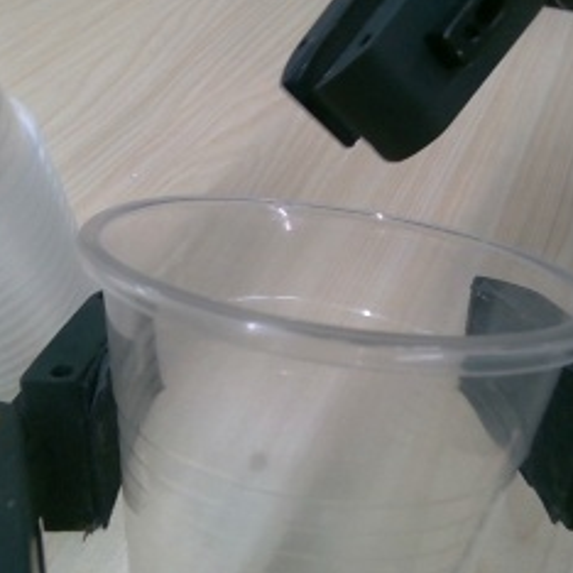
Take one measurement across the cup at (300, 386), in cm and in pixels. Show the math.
Physical size ≈ 5.8 cm
Edge pixels: (116, 386), (552, 386)
Size in the image = 552 − 116 = 436 px
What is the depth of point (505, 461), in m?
0.071
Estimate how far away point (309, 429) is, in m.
0.062
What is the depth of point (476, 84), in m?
0.102
